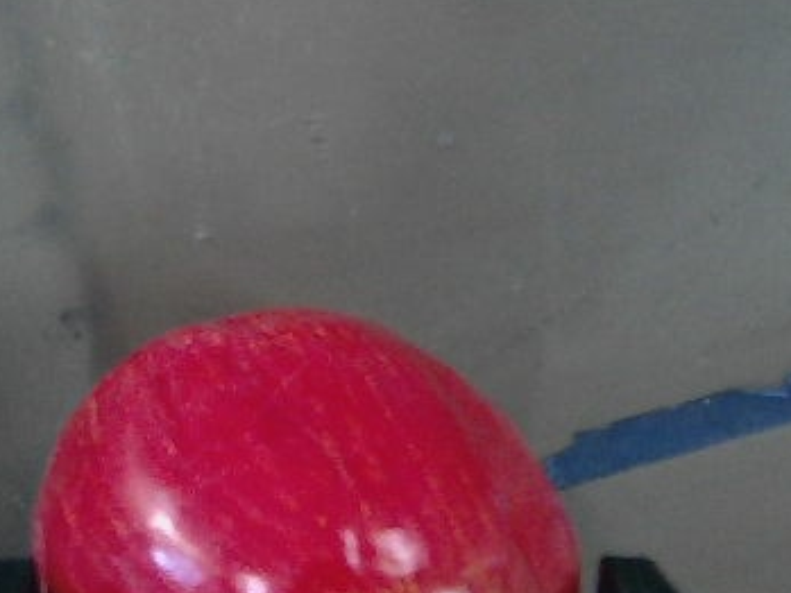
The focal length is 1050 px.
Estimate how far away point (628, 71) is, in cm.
18.8
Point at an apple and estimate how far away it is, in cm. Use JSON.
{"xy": [307, 544], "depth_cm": 12.4}
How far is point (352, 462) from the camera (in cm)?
12.9
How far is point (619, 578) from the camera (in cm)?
14.0
